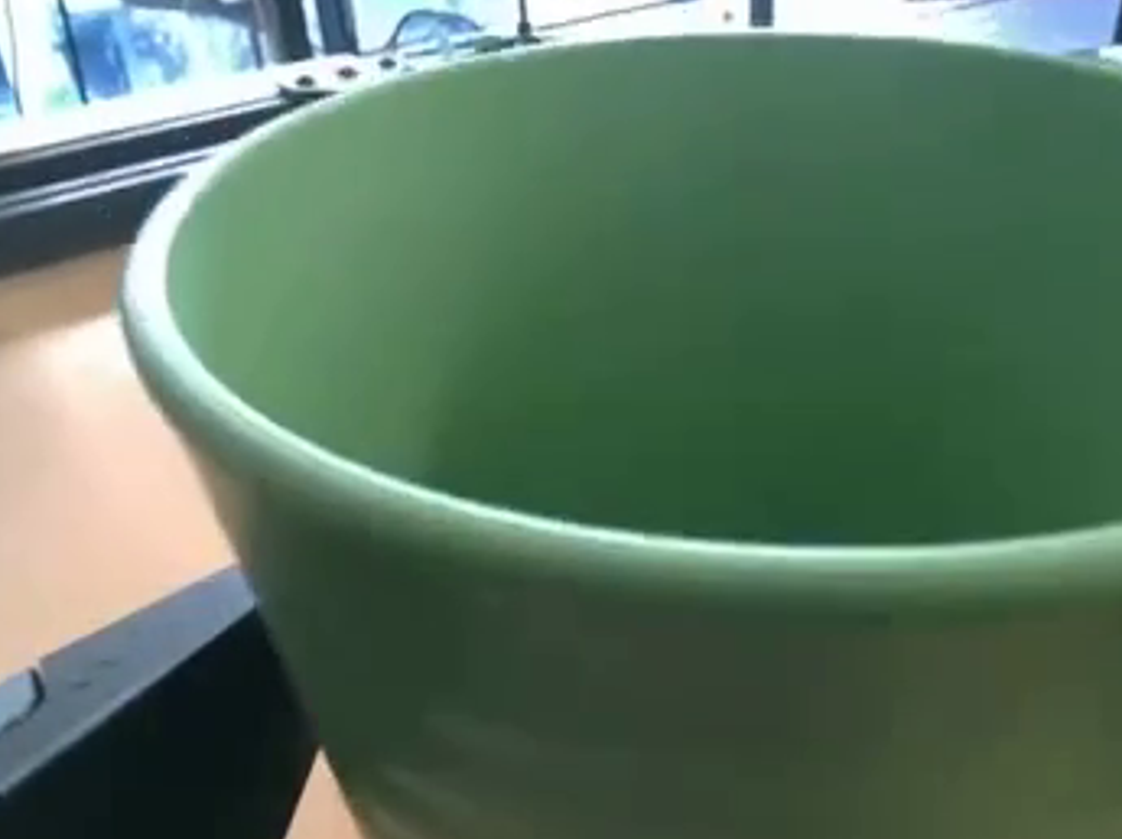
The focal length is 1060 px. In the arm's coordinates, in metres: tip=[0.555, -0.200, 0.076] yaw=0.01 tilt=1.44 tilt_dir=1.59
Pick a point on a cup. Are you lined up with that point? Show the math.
Cup: pixel (811, 421)
Where the gripper would land, going straight down: below the image
Gap right in the image ~ 0.008 m
Gap up in the image ~ 0.022 m
Image right, in the arm's axes = (cos(yaw), sin(yaw)) = (cos(0.01), sin(0.01)) = (1.000, 0.010)
Image up, in the arm's axes = (-sin(yaw), cos(yaw)) = (-0.010, 1.000)
Move = gap right * image right + gap up * image up = 0.008 * (1.000, 0.010) + 0.022 * (-0.010, 1.000) = (0.008, 0.022) m
Goal = tip + move = (0.555, -0.200) + (0.008, 0.022) = (0.563, -0.178) m
Distance to move = sqrt(0.008**2 + 0.022**2) = 0.023 m
Lined up (within 0.02 m)? 0.023 >= 0.02, so no
